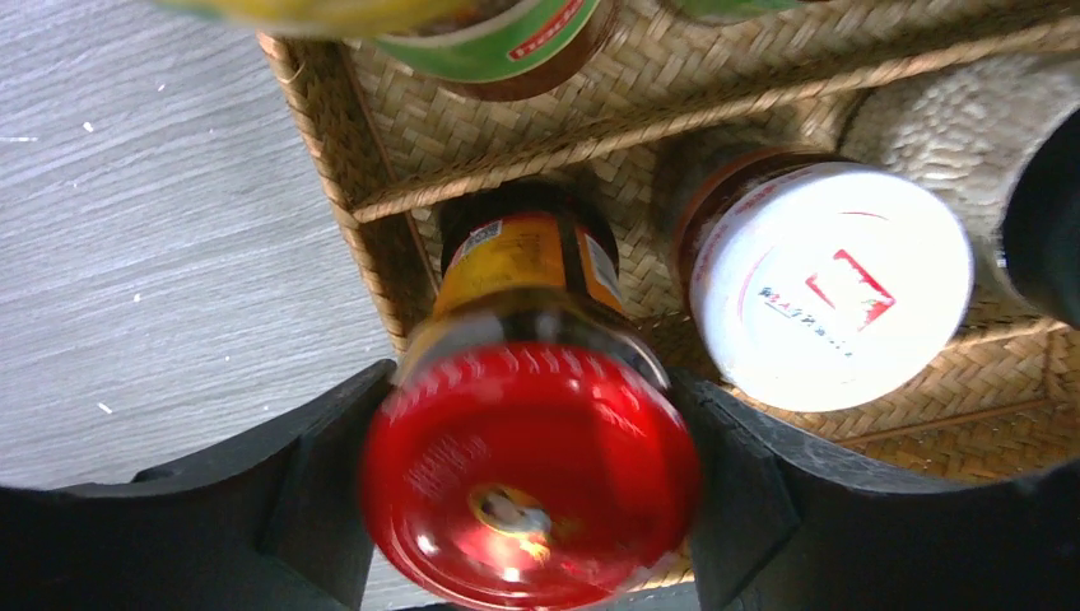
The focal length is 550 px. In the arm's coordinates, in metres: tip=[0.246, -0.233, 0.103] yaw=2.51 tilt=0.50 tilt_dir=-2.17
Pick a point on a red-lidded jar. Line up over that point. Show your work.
Red-lidded jar: pixel (530, 476)
Going straight down, the gripper lands at: (530, 374)
Gap right in the image ~ 0.001 m
Gap up in the image ~ 0.013 m (as if seen from straight overhead; perspective puts the point's pixel below the landing spot)
Image right, in the arm's axes = (cos(yaw), sin(yaw)) = (cos(2.51), sin(2.51)) = (-0.807, 0.590)
Image up, in the arm's axes = (-sin(yaw), cos(yaw)) = (-0.590, -0.807)
Move = gap right * image right + gap up * image up = 0.001 * (-0.807, 0.590) + 0.013 * (-0.590, -0.807) = (-0.008, -0.010) m
Target = tip + move = (0.246, -0.233) + (-0.008, -0.010) = (0.238, -0.243) m
Distance to move = sqrt((-0.008)**2 + (-0.010)**2) = 0.013 m
Lined up already (within 0.02 m)? 0.013 < 0.02, so yes
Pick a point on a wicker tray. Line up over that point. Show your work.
Wicker tray: pixel (414, 145)
Going straight down, the gripper lands at: (530, 374)
Gap right in the image ~ -0.047 m
Gap up in the image ~ 0.054 m
Image right, in the arm's axes = (cos(yaw), sin(yaw)) = (cos(2.51), sin(2.51)) = (-0.807, 0.590)
Image up, in the arm's axes = (-sin(yaw), cos(yaw)) = (-0.590, -0.807)
Move = gap right * image right + gap up * image up = -0.047 * (-0.807, 0.590) + 0.054 * (-0.590, -0.807) = (0.006, -0.071) m
Target = tip + move = (0.246, -0.233) + (0.006, -0.071) = (0.252, -0.304) m
Distance to move = sqrt(0.006**2 + (-0.071)**2) = 0.071 m
Lined up already (within 0.02 m)? 0.071 >= 0.02, so no
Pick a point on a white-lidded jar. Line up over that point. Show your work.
White-lidded jar: pixel (823, 251)
Going straight down, the gripper lands at: (530, 374)
Gap right in the image ~ 0.065 m
Gap up in the image ~ 0.039 m
Image right, in the arm's axes = (cos(yaw), sin(yaw)) = (cos(2.51), sin(2.51)) = (-0.807, 0.590)
Image up, in the arm's axes = (-sin(yaw), cos(yaw)) = (-0.590, -0.807)
Move = gap right * image right + gap up * image up = 0.065 * (-0.807, 0.590) + 0.039 * (-0.590, -0.807) = (-0.075, 0.007) m
Target = tip + move = (0.246, -0.233) + (-0.075, 0.007) = (0.171, -0.226) m
Distance to move = sqrt((-0.075)**2 + 0.007**2) = 0.075 m
Lined up already (within 0.02 m)? 0.075 >= 0.02, so no
